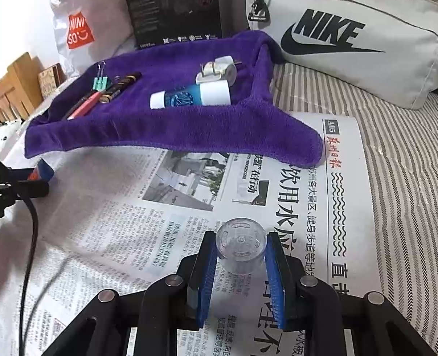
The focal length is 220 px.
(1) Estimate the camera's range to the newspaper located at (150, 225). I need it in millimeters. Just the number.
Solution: 155
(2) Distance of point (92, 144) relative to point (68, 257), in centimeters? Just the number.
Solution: 13.4
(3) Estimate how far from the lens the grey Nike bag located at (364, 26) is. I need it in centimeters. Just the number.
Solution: 17.5
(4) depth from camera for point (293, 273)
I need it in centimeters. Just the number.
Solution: 7.5
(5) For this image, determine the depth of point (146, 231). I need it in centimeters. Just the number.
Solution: 15.1
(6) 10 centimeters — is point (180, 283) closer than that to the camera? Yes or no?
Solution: yes
